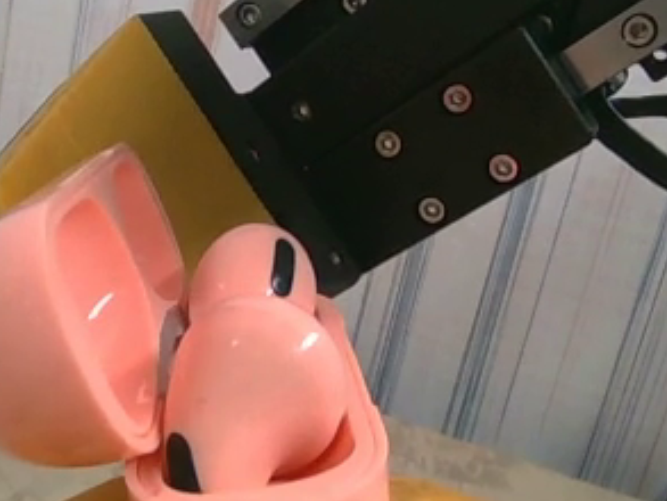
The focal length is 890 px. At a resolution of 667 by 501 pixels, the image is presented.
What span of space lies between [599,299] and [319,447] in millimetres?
695

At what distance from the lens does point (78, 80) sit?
0.136 meters

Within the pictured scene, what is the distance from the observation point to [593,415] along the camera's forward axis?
2.485ft

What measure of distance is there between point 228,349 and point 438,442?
0.651 meters

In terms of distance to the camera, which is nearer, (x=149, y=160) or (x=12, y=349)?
(x=12, y=349)

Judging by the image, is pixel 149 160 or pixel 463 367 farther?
pixel 463 367

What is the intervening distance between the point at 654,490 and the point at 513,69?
68.8 centimetres

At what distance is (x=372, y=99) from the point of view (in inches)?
6.55

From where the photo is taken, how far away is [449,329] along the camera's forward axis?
76.8 centimetres

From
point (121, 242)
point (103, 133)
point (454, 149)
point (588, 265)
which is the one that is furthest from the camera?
point (588, 265)

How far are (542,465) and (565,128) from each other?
667mm

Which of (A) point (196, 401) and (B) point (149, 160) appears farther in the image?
(B) point (149, 160)

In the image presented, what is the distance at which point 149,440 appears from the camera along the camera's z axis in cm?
7.1

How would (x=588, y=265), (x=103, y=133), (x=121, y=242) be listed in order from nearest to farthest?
(x=121, y=242)
(x=103, y=133)
(x=588, y=265)

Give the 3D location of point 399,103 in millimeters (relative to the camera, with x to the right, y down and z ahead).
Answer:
(12, -27, 165)

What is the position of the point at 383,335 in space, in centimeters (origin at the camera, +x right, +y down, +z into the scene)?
(4.2, 7.3, 78.3)

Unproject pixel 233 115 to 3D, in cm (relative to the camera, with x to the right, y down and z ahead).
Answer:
(-1.9, -2.5, 16.4)

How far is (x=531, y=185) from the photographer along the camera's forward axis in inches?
28.56

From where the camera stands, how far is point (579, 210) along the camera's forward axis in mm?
722

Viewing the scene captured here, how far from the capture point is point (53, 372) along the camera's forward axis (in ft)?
0.216

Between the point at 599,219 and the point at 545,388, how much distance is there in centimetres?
14.9

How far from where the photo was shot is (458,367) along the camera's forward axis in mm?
774
